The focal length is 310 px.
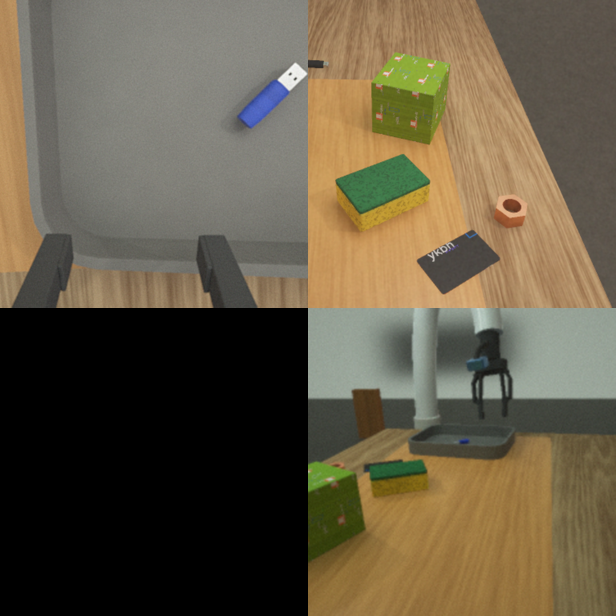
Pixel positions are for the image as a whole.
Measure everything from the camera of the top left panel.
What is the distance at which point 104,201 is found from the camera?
189mm

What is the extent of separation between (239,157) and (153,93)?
0.060m

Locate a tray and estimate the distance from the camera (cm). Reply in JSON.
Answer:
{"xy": [184, 150], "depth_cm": 18.2}

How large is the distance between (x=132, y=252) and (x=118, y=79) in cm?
9.7

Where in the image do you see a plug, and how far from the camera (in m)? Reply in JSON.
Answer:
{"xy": [270, 96], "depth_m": 0.165}

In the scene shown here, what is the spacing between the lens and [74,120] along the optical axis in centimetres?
18.5

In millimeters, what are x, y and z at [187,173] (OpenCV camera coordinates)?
(19, 11, 183)

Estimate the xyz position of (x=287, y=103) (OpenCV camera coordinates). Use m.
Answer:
(0.072, -0.027, 0.175)

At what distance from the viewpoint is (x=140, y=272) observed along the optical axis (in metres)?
0.196

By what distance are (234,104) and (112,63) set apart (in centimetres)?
7.2

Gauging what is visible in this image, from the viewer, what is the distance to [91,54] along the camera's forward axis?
0.180 metres

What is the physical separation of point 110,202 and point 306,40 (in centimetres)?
13.9

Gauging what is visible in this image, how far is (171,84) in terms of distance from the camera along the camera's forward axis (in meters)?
0.179

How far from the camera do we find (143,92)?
7.09 inches

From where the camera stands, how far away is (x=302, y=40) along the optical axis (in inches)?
6.75

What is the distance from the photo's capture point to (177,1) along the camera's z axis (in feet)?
0.569
